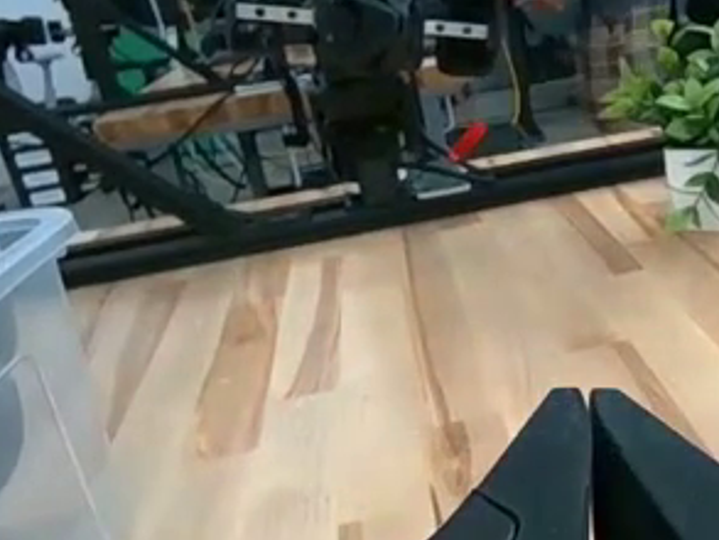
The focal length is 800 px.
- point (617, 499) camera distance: 8.5 cm.
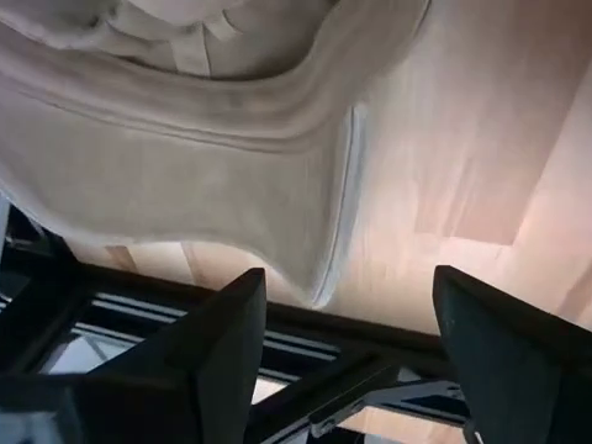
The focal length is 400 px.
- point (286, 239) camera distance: 18.2 cm.
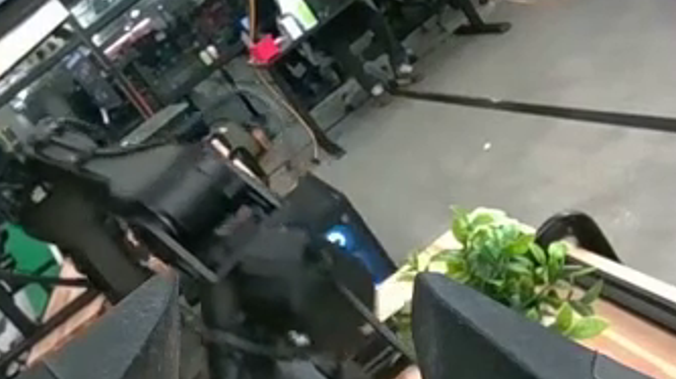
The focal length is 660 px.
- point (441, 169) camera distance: 337.2 cm.
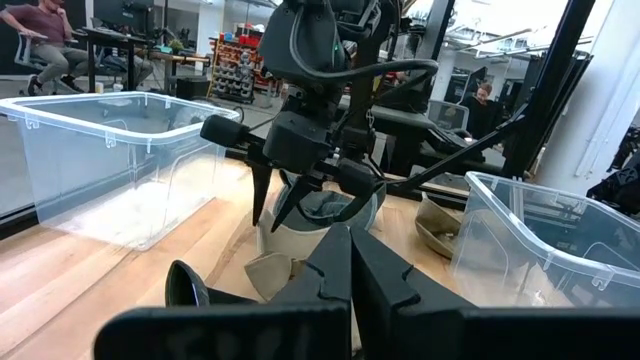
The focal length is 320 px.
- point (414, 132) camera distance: 90.7 cm.
